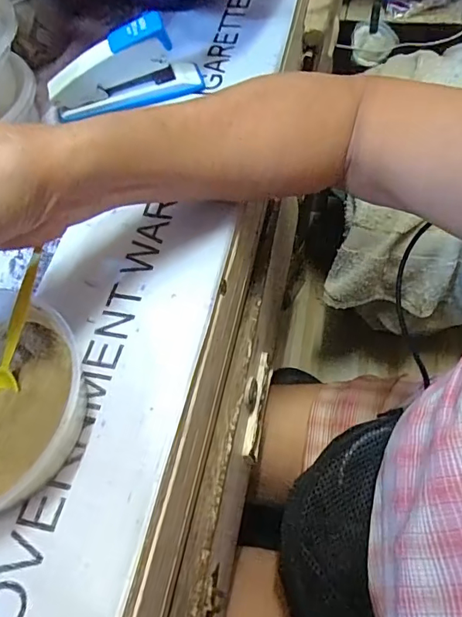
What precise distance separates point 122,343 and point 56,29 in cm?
30.4

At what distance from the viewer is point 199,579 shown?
0.292 m

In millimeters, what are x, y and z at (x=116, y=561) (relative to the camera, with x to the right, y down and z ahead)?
(-50, 113, 220)

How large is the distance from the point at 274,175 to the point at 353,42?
2.456ft

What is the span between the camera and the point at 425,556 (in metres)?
0.257

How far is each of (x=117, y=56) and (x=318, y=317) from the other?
0.871 meters

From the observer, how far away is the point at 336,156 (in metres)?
0.300

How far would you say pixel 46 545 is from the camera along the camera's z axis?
228 millimetres

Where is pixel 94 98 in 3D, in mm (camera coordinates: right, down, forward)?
(-103, -163, 362)

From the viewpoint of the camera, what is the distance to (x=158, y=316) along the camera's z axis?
11.05 inches

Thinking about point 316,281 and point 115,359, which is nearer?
point 115,359

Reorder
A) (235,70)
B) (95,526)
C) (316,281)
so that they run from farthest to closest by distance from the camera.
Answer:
(316,281) → (235,70) → (95,526)

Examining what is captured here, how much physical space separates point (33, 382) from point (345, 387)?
384mm

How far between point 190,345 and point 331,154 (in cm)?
15.3

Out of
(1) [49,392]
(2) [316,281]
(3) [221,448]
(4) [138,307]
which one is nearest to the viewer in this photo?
(1) [49,392]

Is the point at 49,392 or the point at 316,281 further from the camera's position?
the point at 316,281

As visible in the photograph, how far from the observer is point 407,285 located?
0.713 meters

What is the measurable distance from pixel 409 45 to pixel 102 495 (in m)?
0.883

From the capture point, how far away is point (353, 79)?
31.1 centimetres

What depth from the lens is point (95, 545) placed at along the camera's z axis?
0.737 feet

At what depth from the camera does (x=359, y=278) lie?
0.715m

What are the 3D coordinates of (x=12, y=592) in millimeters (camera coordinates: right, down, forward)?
(-96, 126, 222)

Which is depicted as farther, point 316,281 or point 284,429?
point 316,281
